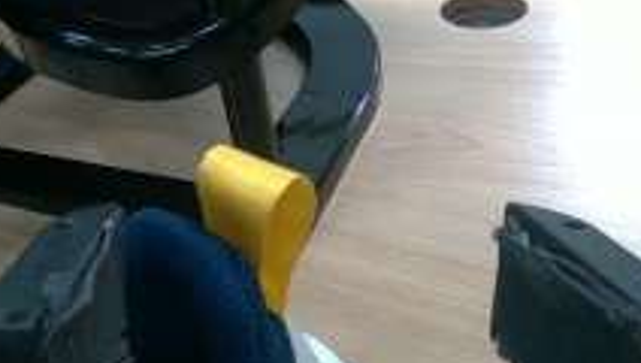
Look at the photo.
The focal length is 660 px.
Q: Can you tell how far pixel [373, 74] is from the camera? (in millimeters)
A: 346 mm
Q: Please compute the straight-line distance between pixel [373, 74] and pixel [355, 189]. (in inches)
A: 3.0 in
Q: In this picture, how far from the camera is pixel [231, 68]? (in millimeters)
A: 209 mm
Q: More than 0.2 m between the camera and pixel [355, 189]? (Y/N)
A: Y
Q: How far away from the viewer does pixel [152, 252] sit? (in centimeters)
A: 13.7 cm
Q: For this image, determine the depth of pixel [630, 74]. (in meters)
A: 0.342 m
